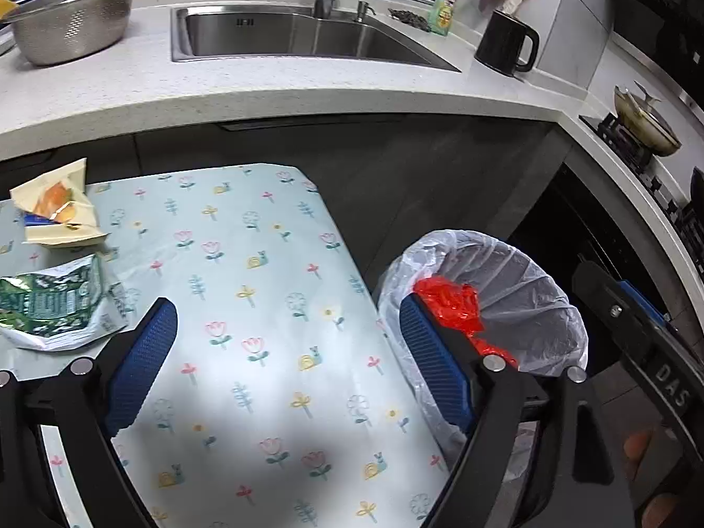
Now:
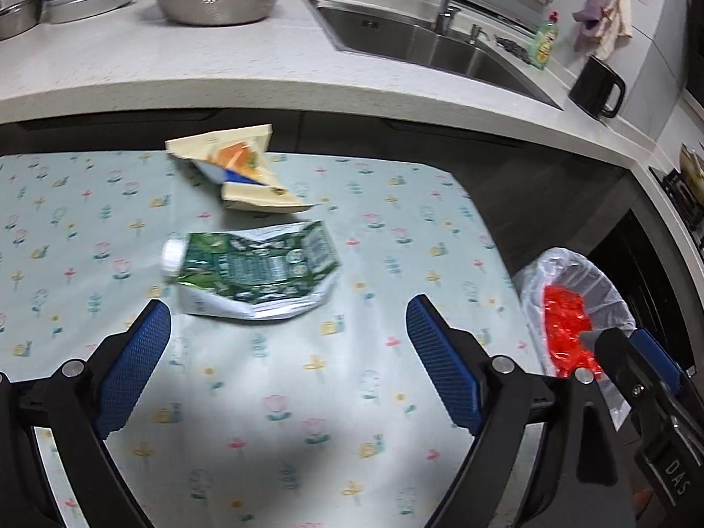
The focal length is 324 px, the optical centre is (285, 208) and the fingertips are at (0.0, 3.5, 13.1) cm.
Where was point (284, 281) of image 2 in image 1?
[73, 313]
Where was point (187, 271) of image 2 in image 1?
out of view
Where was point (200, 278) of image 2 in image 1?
[5, 317]
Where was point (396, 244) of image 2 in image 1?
[205, 261]
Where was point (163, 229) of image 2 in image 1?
[3, 274]
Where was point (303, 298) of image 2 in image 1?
[83, 329]
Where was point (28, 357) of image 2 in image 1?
out of view
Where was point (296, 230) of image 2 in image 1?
[88, 263]
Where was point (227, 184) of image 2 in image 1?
[27, 228]
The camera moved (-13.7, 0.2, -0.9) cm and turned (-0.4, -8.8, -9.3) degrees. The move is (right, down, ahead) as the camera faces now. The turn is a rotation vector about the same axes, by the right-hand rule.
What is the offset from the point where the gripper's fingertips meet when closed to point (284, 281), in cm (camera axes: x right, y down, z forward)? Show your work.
In image 1: (73, 313)
Lens distortion: too large to triangulate
Estimated depth: about 22.8 cm
Right of the camera = (x - centre x) * depth / focal length = (284 - 285) * 22.8 / 324 = -0.1 cm
Down from the camera = (y - centre y) * depth / focal length = (281 - 208) * 22.8 / 324 = 5.1 cm
From the fingertips = (right, down, depth) - fingertips = (-0.1, 5.1, 22.8) - (0.0, 3.5, 13.1) = (-0.1, 1.6, 9.7) cm
Between the fingers? no
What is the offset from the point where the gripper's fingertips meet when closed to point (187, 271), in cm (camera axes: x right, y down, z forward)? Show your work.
In image 1: out of view, so can't triangulate
Estimated depth: about 19.9 cm
Right of the camera: about -6.3 cm
Down from the camera: about 4.0 cm
From the fingertips = (right, down, depth) - fingertips = (-6.3, 4.0, 19.9) - (0.0, 3.5, 13.1) = (-6.3, 0.5, 6.8) cm
Between the fingers? no
